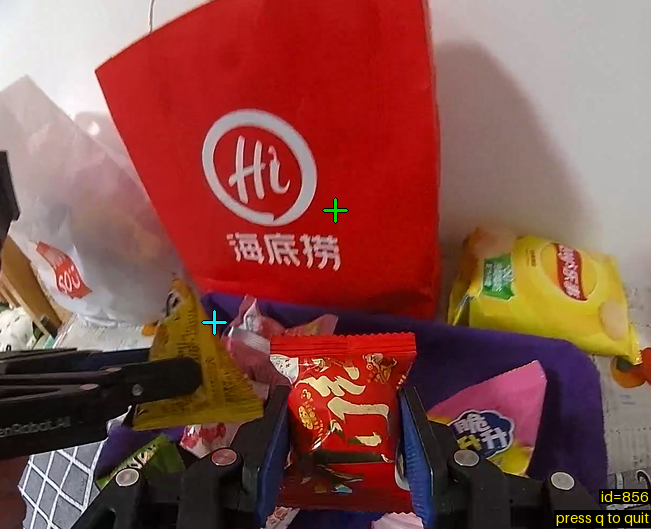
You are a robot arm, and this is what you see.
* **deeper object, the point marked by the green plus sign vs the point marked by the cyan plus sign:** The point marked by the cyan plus sign
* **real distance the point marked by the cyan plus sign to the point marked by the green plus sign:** 16.2 cm
